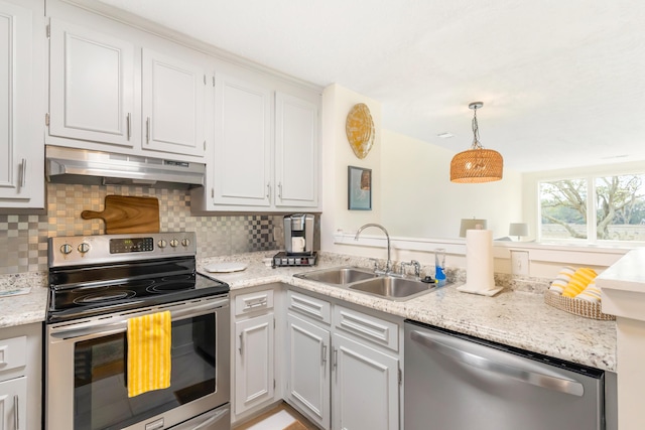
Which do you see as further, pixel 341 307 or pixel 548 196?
pixel 548 196

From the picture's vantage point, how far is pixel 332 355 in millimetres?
1597

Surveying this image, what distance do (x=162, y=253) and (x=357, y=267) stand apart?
130 cm

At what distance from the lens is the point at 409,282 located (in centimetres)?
180

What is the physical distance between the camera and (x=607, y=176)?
640 cm

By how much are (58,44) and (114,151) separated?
52 cm

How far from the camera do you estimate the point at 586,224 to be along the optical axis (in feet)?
21.6

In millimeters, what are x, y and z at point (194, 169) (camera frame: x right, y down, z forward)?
(-780, -275, 1819)

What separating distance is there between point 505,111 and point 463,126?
20.7 inches

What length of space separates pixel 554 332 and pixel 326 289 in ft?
3.12

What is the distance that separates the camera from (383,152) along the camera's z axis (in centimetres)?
374

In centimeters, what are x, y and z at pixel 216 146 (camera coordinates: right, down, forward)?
(-69, -44, 194)

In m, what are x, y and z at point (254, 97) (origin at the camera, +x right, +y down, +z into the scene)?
(-0.48, -0.84, 2.12)

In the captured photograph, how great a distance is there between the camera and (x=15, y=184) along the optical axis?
132 cm

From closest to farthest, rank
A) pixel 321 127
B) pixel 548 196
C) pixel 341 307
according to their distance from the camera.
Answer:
pixel 341 307 → pixel 321 127 → pixel 548 196

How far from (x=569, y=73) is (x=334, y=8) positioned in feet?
6.31

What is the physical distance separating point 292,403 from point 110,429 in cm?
98

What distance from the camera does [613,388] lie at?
830 millimetres

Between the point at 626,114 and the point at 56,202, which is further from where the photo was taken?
the point at 626,114

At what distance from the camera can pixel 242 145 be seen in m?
2.06

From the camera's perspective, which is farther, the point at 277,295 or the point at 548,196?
the point at 548,196

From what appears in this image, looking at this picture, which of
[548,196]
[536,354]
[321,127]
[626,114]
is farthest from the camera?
[548,196]

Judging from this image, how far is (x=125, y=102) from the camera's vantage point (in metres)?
1.60
